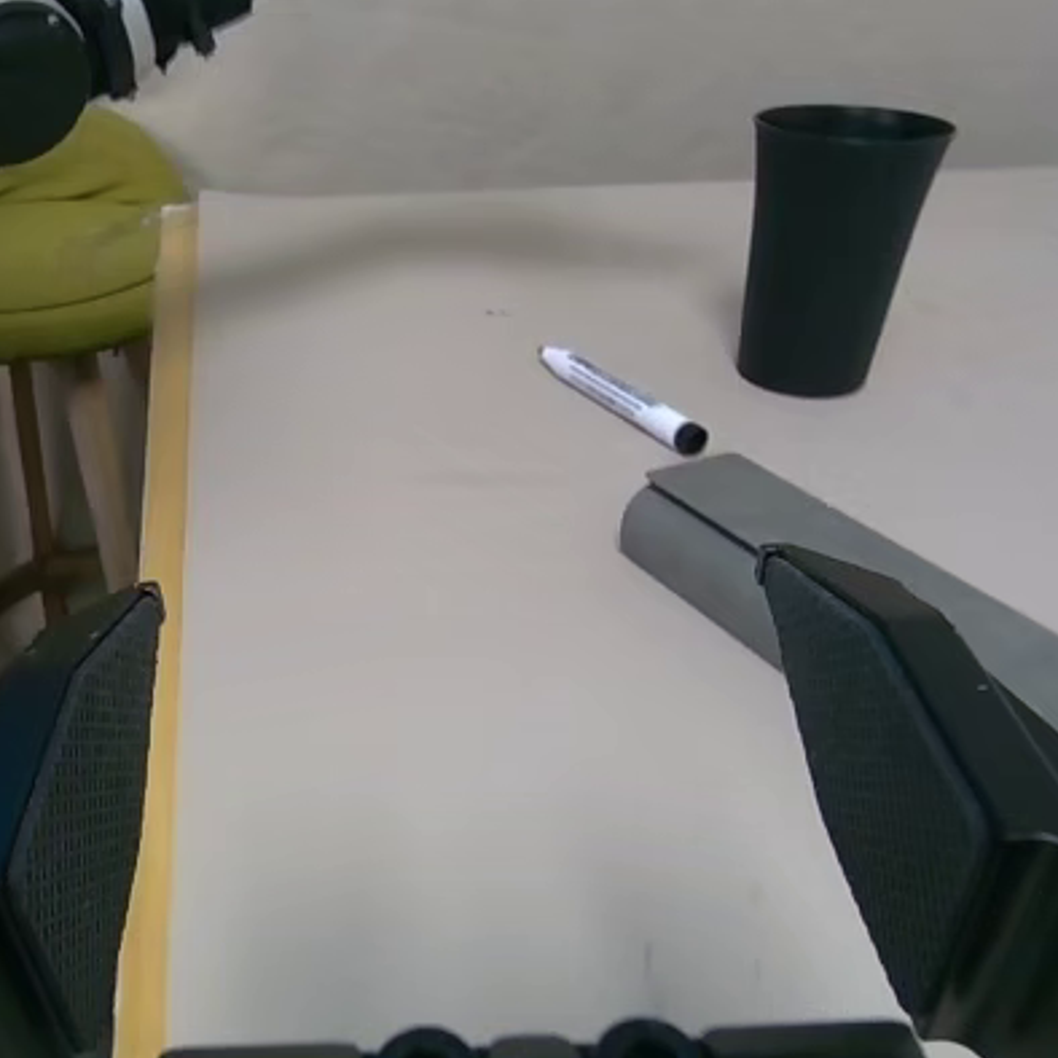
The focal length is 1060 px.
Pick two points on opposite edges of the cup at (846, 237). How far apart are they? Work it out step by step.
Real span: about 13.0 cm
Edges: (834, 396), (856, 109)
Span in the image = sqrt((856 - 834)^2 + (396 - 109)^2) = 288 px
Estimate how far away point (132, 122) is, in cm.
104.1
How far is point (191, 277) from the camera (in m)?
0.637
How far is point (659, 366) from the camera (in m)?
0.527
